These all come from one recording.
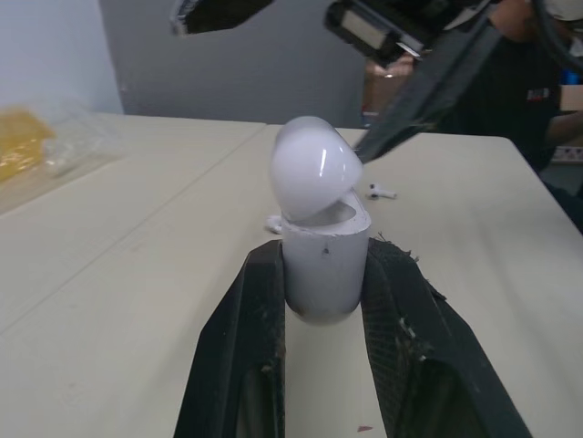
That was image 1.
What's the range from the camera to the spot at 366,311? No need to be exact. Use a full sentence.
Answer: The depth of the spot at 366,311 is 81 mm.
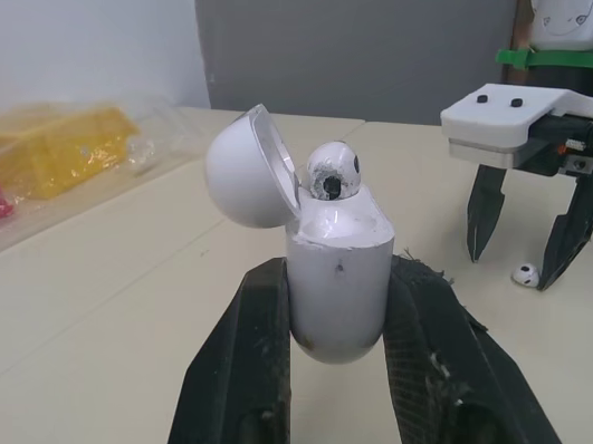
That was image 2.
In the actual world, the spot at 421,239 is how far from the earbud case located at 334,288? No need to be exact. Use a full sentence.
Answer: The 3D distance between the spot at 421,239 and the earbud case located at 334,288 comes to 269 mm.
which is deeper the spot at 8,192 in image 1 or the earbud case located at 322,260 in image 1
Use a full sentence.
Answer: In terms of distance to the camera, between the spot at 8,192 in image 1 and the earbud case located at 322,260 in image 1 the larger belongs to the spot at 8,192 in image 1.
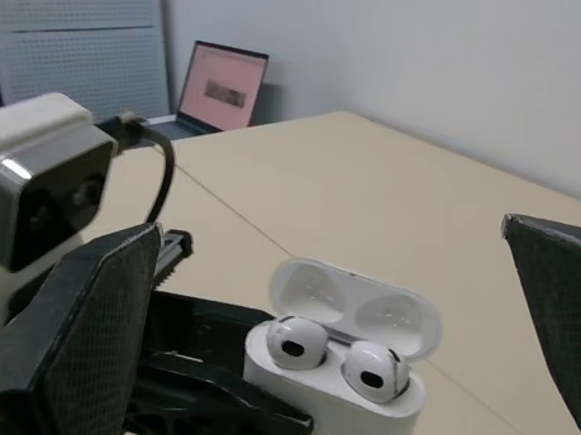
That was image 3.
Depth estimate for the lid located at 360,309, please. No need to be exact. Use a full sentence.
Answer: The lid located at 360,309 appears at a camera distance of 150 mm.
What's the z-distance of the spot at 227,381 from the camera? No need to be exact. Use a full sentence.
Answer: The estimated depth of the spot at 227,381 from the camera is 148 mm.
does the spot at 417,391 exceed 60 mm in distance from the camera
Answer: yes
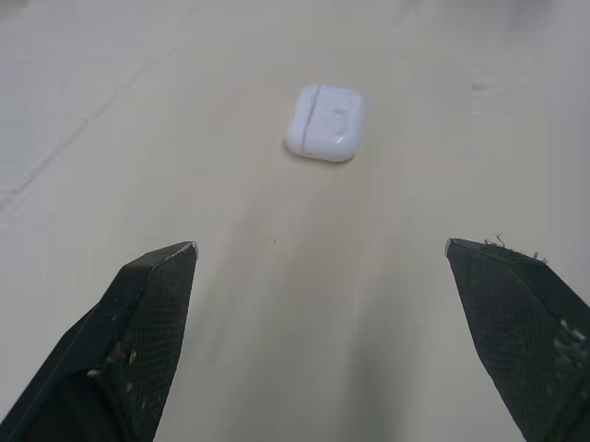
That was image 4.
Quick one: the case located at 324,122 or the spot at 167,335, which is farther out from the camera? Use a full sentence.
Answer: Between the case located at 324,122 and the spot at 167,335, the one that lies farther from the camera is the case located at 324,122.
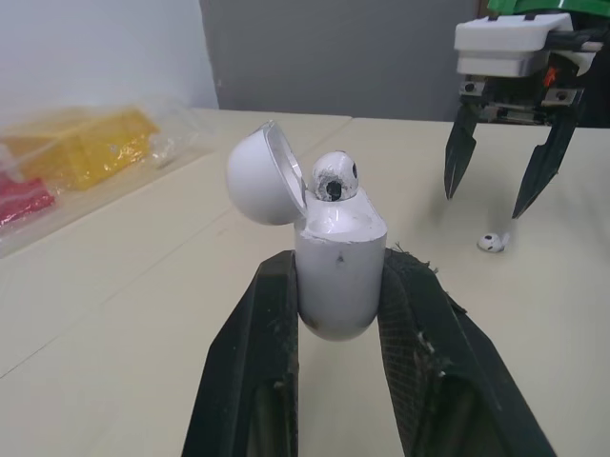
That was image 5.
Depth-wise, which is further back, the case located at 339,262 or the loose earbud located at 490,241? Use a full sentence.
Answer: Of the case located at 339,262 and the loose earbud located at 490,241, the one farther from the camera is the loose earbud.
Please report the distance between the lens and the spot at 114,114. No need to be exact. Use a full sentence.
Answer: From the viewpoint of this photo, the spot at 114,114 is 516 mm away.
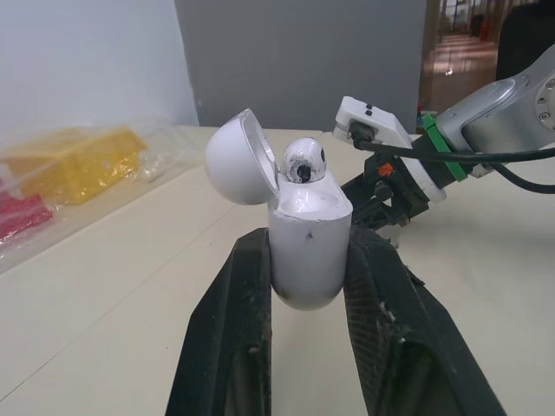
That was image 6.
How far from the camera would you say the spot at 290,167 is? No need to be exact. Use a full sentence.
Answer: From where the picture was taken, the spot at 290,167 is about 81 mm away.
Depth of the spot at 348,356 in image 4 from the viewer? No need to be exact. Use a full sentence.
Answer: In camera coordinates, the spot at 348,356 in image 4 has a depth of 158 mm.
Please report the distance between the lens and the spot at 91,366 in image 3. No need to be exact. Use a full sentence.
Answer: Along the camera's viewing axis, the spot at 91,366 in image 3 is 71 mm out.
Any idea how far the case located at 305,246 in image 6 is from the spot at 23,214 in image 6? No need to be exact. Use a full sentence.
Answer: From the case located at 305,246 in image 6 to the spot at 23,214 in image 6 it is 446 mm.
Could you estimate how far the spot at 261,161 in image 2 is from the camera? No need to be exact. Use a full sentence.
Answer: The spot at 261,161 in image 2 is at a depth of 76 mm.
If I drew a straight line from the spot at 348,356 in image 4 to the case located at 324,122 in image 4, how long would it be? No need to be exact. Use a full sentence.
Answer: The distance separating the spot at 348,356 in image 4 and the case located at 324,122 in image 4 is roughly 134 mm.
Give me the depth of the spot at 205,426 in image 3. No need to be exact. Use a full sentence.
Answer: The estimated depth of the spot at 205,426 in image 3 from the camera is 145 mm.
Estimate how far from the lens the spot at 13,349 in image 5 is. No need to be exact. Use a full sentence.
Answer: The depth of the spot at 13,349 in image 5 is 255 mm.
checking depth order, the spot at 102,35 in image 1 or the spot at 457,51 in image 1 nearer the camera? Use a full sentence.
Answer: Of the two, the spot at 102,35 in image 1 and the spot at 457,51 in image 1, the one nearest the camera is the spot at 457,51 in image 1.
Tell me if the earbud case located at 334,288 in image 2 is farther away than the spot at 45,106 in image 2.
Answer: no
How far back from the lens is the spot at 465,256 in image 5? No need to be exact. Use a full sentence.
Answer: Measured from the camera, the spot at 465,256 in image 5 is 285 mm away.
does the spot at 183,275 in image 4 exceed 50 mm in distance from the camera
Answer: yes
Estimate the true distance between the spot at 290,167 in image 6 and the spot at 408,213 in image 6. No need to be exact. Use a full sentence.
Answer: Measured point to point, the spot at 290,167 in image 6 and the spot at 408,213 in image 6 are 213 mm apart.
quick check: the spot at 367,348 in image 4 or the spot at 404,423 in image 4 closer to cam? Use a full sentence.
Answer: Between the spot at 367,348 in image 4 and the spot at 404,423 in image 4, the one closer to the camera is the spot at 404,423 in image 4.
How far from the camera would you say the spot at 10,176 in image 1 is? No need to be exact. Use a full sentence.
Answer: The spot at 10,176 in image 1 has a depth from the camera of 420 mm.
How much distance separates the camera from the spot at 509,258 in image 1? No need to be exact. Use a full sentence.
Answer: The spot at 509,258 in image 1 sits 278 mm from the camera.
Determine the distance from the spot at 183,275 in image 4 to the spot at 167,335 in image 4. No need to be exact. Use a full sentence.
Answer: The 3D distance between the spot at 183,275 in image 4 and the spot at 167,335 in image 4 comes to 18 mm.
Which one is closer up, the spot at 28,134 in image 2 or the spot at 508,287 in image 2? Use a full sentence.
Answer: In the depth comparison of the spot at 28,134 in image 2 and the spot at 508,287 in image 2, the closer one is the spot at 508,287 in image 2.
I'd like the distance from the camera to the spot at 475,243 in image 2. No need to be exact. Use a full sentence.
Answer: Measured from the camera, the spot at 475,243 in image 2 is 294 mm away.
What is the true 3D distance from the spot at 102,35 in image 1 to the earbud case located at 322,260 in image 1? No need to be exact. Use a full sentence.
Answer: The 3D distance between the spot at 102,35 in image 1 and the earbud case located at 322,260 in image 1 comes to 863 mm.
